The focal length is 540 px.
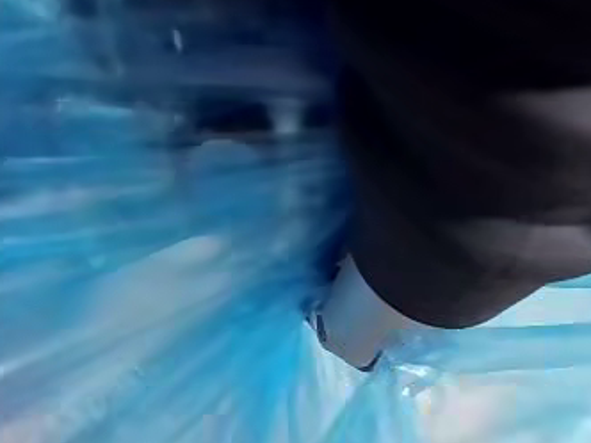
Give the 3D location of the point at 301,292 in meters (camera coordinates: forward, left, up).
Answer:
(0.124, -0.002, -0.017)

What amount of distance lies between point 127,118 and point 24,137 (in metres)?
0.019

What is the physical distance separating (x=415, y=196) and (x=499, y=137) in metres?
0.016

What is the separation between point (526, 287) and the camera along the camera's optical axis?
7.7cm

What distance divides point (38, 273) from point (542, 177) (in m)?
0.100

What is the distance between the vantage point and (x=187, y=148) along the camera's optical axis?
0.110 m

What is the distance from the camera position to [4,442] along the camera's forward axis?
0.124 m

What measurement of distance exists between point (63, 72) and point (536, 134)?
0.080 m

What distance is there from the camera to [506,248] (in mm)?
67

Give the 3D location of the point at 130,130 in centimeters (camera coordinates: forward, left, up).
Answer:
(10.8, 3.1, 1.7)

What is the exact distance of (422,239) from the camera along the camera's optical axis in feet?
0.244

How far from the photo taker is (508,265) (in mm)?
70

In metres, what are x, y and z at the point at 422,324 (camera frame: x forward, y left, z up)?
(0.104, -0.025, -0.021)

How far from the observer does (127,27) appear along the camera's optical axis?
3.76 inches

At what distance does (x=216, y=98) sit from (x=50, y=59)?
0.089ft

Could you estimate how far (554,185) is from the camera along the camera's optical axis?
0.194 ft

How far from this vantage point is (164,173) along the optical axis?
0.370 ft
